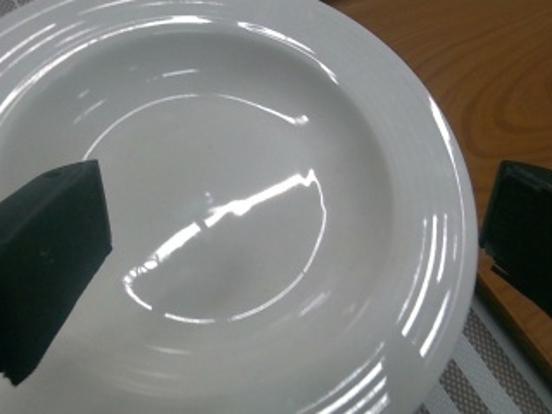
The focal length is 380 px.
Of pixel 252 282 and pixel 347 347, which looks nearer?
pixel 347 347

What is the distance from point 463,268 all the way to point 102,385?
13.2cm

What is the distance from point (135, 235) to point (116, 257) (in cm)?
1.1

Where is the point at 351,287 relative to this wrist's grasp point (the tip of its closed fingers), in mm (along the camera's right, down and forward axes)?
(26, 36, 41)

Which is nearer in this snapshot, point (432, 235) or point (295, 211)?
point (432, 235)

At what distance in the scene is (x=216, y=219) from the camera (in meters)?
0.161

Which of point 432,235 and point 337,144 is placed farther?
point 337,144

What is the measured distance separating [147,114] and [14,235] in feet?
0.419

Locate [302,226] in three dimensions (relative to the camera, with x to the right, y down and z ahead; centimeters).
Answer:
(1.2, 0.9, 16.6)

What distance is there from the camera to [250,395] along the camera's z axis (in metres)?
0.121

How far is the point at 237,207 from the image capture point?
165 millimetres

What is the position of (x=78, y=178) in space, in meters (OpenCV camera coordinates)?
(-0.039, -0.006, 0.073)

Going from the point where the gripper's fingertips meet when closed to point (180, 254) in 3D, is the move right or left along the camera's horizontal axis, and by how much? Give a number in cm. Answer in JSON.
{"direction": "left", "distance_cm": 4.3}

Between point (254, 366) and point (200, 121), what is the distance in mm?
111

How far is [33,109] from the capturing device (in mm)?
152

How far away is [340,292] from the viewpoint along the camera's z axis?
5.88 inches

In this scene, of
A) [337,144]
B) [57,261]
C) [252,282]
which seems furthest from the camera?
[337,144]

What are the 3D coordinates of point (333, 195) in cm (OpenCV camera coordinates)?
(2.6, -0.5, 17.2)

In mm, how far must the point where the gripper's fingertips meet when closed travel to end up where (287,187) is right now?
65

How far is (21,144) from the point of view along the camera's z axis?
0.488 ft

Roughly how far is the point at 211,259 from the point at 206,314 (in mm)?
22

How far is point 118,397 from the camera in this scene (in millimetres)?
116

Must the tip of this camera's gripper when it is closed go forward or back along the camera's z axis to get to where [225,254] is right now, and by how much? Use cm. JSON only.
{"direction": "forward", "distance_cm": 4.8}

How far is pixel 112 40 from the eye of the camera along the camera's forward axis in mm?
168

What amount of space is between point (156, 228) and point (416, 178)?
0.364 ft

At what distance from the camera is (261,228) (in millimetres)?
163

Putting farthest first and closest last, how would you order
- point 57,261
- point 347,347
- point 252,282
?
1. point 252,282
2. point 347,347
3. point 57,261
